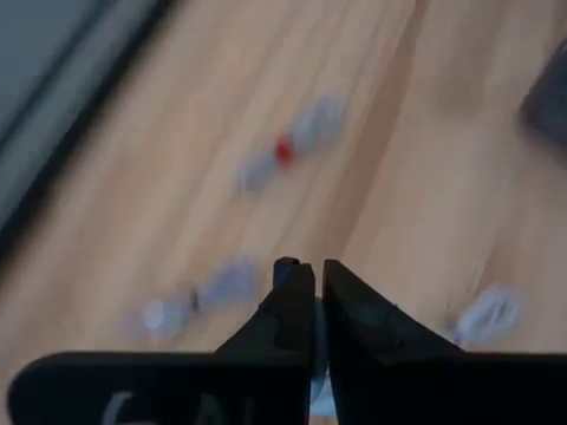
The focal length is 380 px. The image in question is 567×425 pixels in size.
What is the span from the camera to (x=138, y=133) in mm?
392

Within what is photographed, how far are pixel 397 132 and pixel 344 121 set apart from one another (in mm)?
52

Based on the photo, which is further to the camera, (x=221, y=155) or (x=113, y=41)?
(x=113, y=41)

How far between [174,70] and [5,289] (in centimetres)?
27.2

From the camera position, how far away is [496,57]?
1.265ft

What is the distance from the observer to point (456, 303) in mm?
307

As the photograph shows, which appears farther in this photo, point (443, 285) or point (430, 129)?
point (430, 129)

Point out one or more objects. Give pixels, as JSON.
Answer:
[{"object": "white scrap", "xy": [317, 399]}]

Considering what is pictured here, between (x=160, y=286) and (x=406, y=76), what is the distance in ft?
1.030

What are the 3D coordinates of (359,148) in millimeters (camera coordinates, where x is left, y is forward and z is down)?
(-72, 364, -61)

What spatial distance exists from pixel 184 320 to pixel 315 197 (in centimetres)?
15.7

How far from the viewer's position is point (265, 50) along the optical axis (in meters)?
0.414

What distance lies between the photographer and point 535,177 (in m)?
0.338

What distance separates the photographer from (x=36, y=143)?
0.393 m

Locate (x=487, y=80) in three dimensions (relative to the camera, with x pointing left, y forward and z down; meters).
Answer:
(-0.203, 0.377, -0.131)

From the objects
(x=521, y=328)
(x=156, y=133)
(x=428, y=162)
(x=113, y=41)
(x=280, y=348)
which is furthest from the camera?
(x=113, y=41)

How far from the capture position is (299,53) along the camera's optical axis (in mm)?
408

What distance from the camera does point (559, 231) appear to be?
320 millimetres
